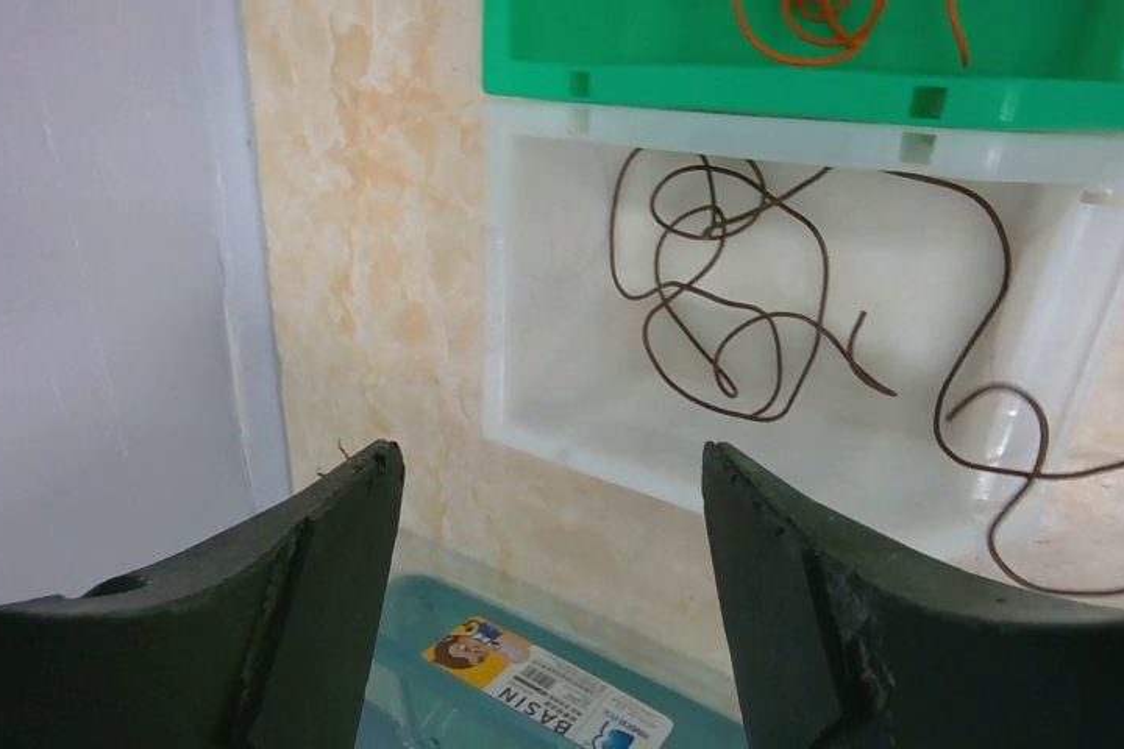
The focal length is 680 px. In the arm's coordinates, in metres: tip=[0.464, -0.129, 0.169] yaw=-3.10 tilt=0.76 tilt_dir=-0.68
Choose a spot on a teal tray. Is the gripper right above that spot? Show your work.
Teal tray: at (1084, 63)
Spot straight below the gripper: (773, 307)
Gap right in the image ≈ 0.077 m
Gap up in the image ≈ 0.085 m
Image right, in the arm's axes = (cos(yaw), sin(yaw)) = (cos(-3.10), sin(-3.10)) = (-0.999, -0.042)
Image up, in the arm's axes = (-sin(yaw), cos(yaw)) = (0.042, -0.999)
Move = gap right · image right + gap up · image up = 0.077 · (-0.999, -0.042) + 0.085 · (0.042, -0.999) = (-0.073, -0.088) m
Goal = tip + move = (0.464, -0.129) + (-0.073, -0.088) = (0.391, -0.217) m
Distance to move = √((-0.073)² + (-0.088)²) = 0.114 m
Lined up (within 0.02 m)? 0.114 ≥ 0.02, so no
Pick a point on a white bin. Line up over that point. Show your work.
White bin: at (583, 409)
Spot straight below the gripper: (773, 307)
Gap right in the image ≈ -0.048 m
Gap up in the image ≈ -0.035 m
Image right, in the arm's axes = (cos(yaw), sin(yaw)) = (cos(-3.10), sin(-3.10)) = (-0.999, -0.042)
Image up, in the arm's axes = (-sin(yaw), cos(yaw)) = (0.042, -0.999)
Move = gap right · image right + gap up · image up = -0.048 · (-0.999, -0.042) + (-0.035) · (0.042, -0.999) = (0.046, 0.037) m
Goal = tip + move = (0.464, -0.129) + (0.046, 0.037) = (0.510, -0.092) m
Distance to move = √(0.046² + 0.037²) = 0.059 m
Lined up already (within 0.02 m)? 0.059 ≥ 0.02, so no
